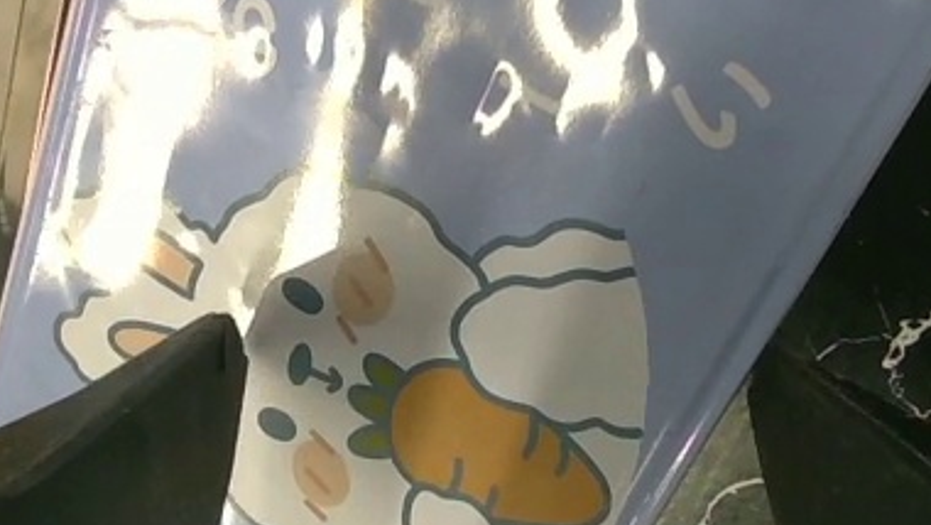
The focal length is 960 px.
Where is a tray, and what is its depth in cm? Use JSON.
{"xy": [498, 55], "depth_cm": 12.8}
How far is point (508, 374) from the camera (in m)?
0.14
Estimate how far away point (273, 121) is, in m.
0.14
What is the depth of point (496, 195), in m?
0.13
